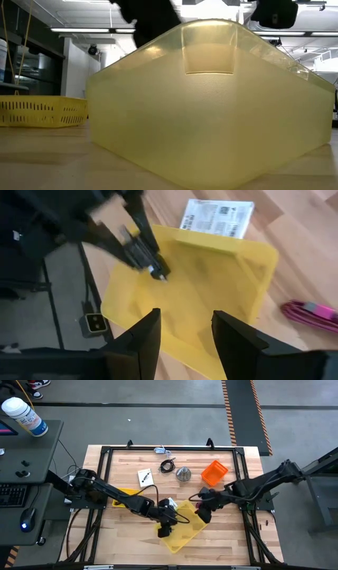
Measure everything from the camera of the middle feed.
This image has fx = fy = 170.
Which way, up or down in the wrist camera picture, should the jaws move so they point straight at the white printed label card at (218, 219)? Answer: up
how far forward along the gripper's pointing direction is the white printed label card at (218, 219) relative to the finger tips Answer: 22 cm
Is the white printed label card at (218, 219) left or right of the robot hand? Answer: right
